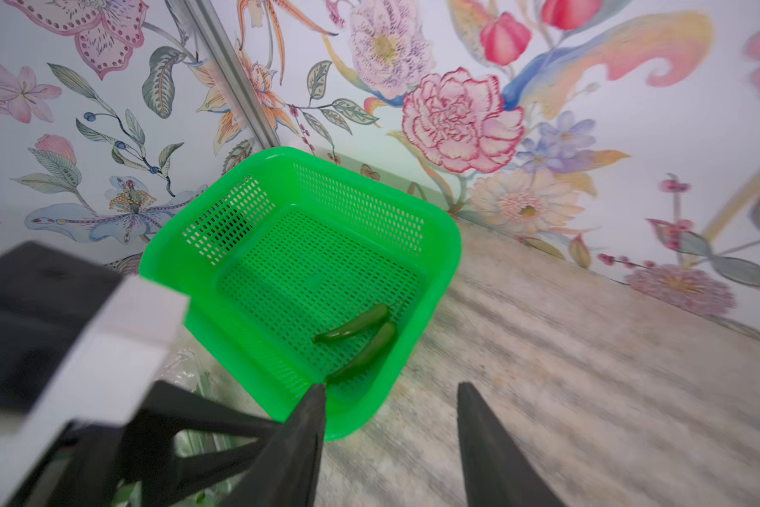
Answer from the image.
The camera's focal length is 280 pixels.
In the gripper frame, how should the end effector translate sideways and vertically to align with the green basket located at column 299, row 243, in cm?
Left 15.6 centimetres, then down 12.7 centimetres
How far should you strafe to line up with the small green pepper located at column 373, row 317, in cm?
Left 2.5 centimetres
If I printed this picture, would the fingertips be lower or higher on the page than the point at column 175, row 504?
Higher
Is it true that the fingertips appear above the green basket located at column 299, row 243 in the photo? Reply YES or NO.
NO
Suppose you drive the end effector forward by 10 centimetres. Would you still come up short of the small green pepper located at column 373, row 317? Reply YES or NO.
YES
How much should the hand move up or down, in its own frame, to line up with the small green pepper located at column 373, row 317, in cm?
Down 15.7 centimetres
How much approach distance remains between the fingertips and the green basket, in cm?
Approximately 36.4 centimetres
